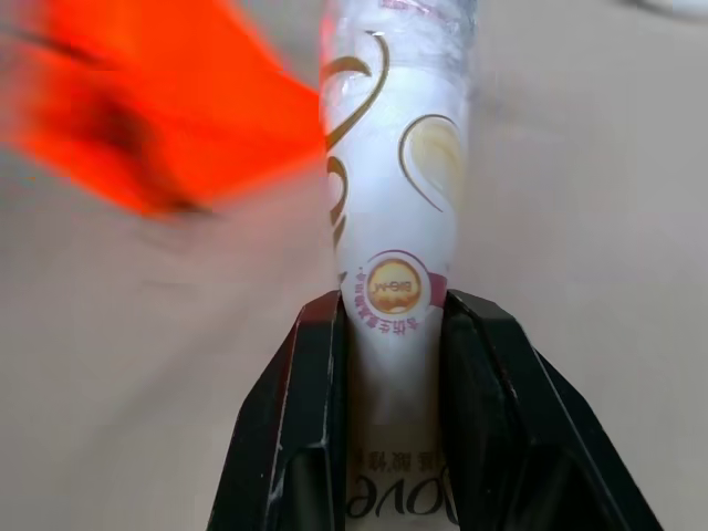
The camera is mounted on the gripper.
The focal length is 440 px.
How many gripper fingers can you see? Two
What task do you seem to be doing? Picking up or holding a white package
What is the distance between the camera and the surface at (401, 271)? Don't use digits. seven centimetres
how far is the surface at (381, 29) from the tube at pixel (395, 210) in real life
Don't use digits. four centimetres
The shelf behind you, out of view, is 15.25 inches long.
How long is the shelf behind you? 15.25 inches
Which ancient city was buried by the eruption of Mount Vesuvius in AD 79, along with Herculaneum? Pompeii was buried by that eruption.
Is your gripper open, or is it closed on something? It is closed on a white packaged item.
